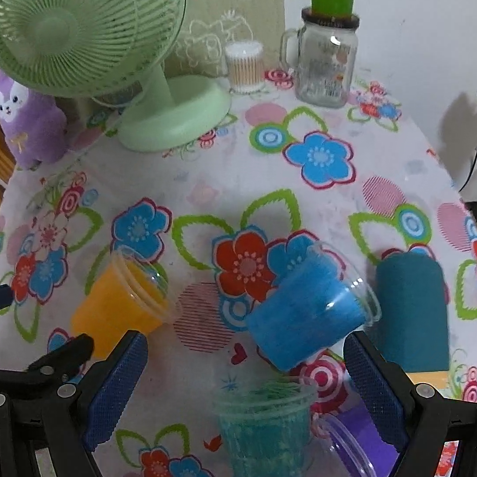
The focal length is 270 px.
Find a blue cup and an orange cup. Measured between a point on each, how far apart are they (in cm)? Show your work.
Blue cup: at (321, 301), depth ≈ 16.8 cm
Orange cup: at (128, 297), depth ≈ 18.2 cm
Offset in the image plane ≈ 13.3 cm
Depth offset = 18.2 - 16.8 = 1.4 cm
Straight-line distance = sqrt(offset in the image plane^2 + depth offset^2) = sqrt(13.3^2 + 1.4^2) = 13.4 cm
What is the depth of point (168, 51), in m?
0.192
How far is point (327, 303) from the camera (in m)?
0.167
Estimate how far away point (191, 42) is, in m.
0.325
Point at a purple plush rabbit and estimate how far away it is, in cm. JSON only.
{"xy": [32, 123], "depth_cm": 28.5}
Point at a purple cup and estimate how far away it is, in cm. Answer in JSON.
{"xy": [368, 459], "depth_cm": 11.6}
